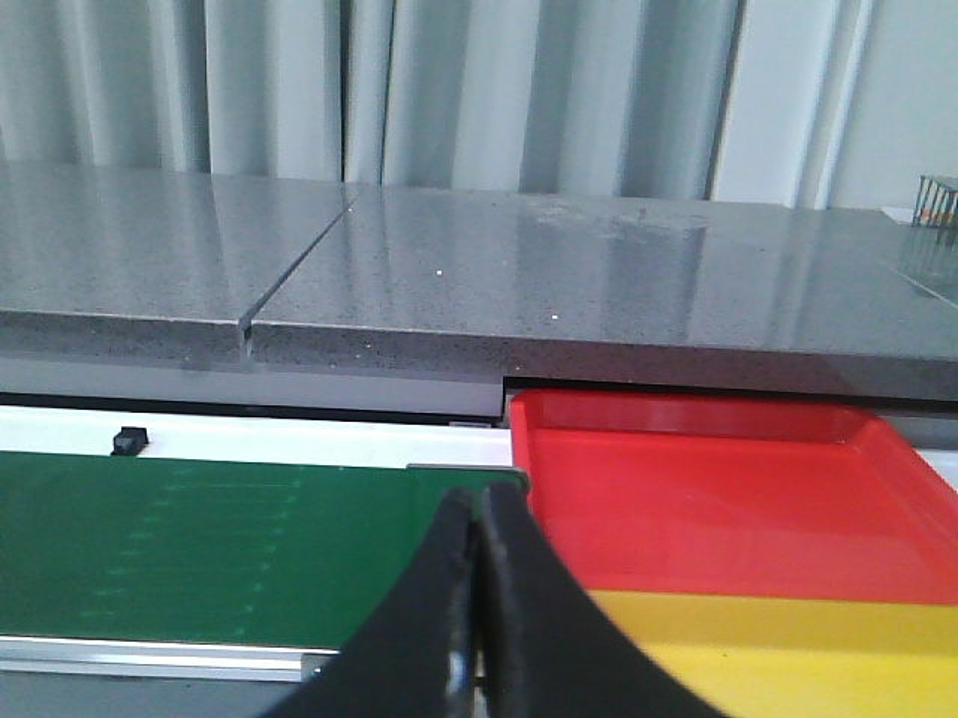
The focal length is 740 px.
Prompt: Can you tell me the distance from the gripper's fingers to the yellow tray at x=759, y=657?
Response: Something like 38.7 centimeters.

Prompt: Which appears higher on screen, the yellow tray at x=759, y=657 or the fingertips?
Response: In the picture, the fingertips appear higher than the yellow tray at x=759, y=657.

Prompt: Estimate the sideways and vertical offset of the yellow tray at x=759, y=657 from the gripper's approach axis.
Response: Move the gripper 16.1 centimeters right and 25.3 centimeters down.

